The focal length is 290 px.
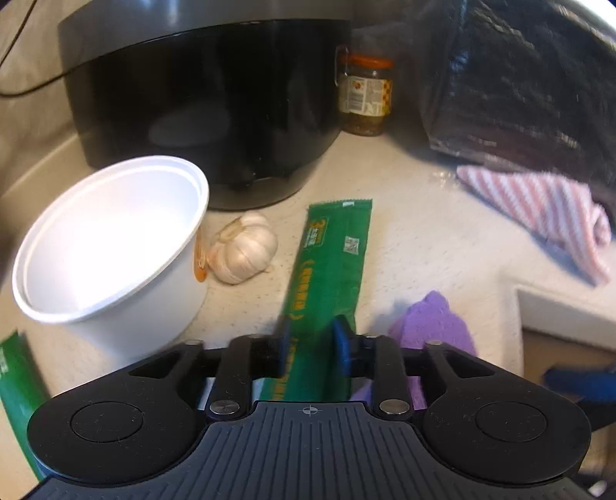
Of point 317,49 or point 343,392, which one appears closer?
point 343,392

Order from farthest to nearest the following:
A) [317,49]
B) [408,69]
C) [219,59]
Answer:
[408,69]
[317,49]
[219,59]

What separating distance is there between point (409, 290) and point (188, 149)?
211 millimetres

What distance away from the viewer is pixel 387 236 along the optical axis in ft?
0.811

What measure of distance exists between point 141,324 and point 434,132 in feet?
1.149

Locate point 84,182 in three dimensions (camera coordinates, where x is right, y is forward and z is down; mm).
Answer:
(-179, 168, -57)

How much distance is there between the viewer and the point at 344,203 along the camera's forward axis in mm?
237

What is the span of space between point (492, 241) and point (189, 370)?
28.6 centimetres

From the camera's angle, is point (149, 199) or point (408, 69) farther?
point (408, 69)

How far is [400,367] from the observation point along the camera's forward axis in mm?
75

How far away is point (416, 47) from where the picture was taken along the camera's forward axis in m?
0.272

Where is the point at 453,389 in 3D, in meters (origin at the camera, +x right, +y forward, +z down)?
(0.038, 0.062, 0.036)

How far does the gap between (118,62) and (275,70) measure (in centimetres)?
13.4

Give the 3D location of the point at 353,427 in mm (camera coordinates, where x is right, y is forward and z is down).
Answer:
(10, 55, 39)

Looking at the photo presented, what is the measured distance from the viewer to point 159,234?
0.679ft

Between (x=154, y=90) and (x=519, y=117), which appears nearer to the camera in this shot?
(x=154, y=90)

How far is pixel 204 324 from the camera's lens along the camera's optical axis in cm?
18.5

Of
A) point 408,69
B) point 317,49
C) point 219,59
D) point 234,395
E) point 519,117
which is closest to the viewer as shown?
point 234,395

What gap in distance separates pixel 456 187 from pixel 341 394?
288mm

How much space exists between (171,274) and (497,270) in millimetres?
260

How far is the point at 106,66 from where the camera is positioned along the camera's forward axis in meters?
0.155

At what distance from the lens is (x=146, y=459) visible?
39 mm

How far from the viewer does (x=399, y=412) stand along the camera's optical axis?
58 millimetres
